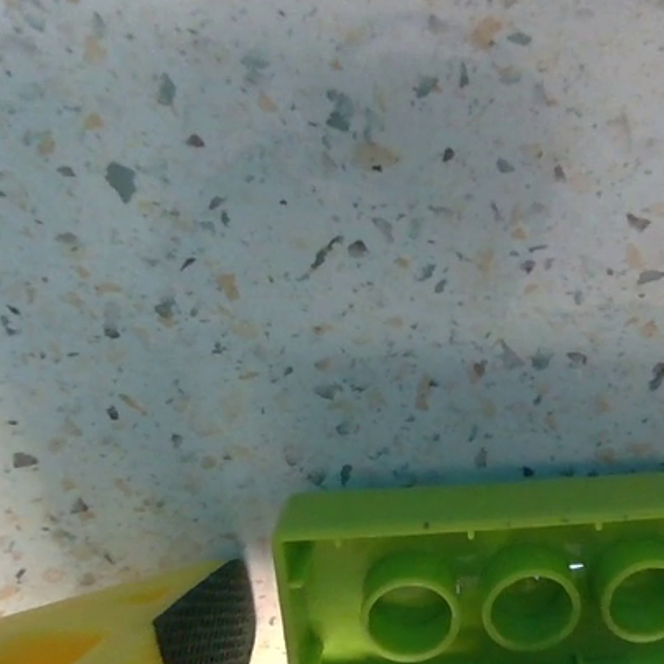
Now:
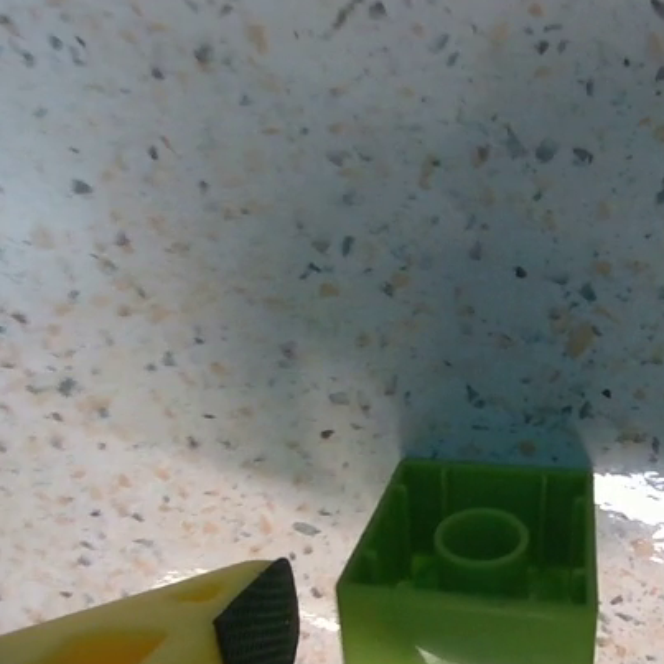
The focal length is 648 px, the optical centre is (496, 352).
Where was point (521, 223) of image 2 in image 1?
[524, 427]
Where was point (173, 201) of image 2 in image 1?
[141, 459]
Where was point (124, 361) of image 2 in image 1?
hidden
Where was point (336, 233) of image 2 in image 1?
[332, 463]
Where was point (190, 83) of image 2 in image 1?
[152, 338]
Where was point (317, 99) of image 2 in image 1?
[299, 339]
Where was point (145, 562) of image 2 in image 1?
out of view
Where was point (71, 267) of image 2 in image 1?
[15, 545]
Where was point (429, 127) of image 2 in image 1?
[422, 352]
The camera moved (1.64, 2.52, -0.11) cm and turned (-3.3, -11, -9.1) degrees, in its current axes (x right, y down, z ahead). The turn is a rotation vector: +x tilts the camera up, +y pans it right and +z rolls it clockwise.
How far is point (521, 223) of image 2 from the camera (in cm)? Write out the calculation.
Match in image 1: (524, 427)
Lens distortion: small
Corrected for the turn = (524, 427) rotated by (3.3, 11, 9.1) degrees = (641, 404)
Shift in y = 404 − 223 = 181 px
Pixels from centre = 404 − 352 = 52 px
Depth = (focal length × move down − pixels from centre × move ahead) ÷ shift = (648 × 2.52 − 52 × (-0.11)) ÷ 181 = (1632.96 − (-5.72)) ÷ 181 = 1638.68 ÷ 181 = 9.1 cm
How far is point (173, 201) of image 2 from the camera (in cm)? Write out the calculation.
Match in image 1: (141, 459)
Lens distortion: small
Corrected for the turn = (141, 459) rotated by (3.3, 11, 9.1) degrees = (282, 371)
Shift in y = 371 − 201 = 170 px
Pixels from centre = 371 − 352 = 19 px
Depth = (focal length × move down − pixels from centre × move ahead) ÷ shift = (648 × 2.52 − 19 × (-0.11)) ÷ 170 = (1632.96 − (-2.09)) ÷ 170 = 1635.05 ÷ 170 = 9.6 cm
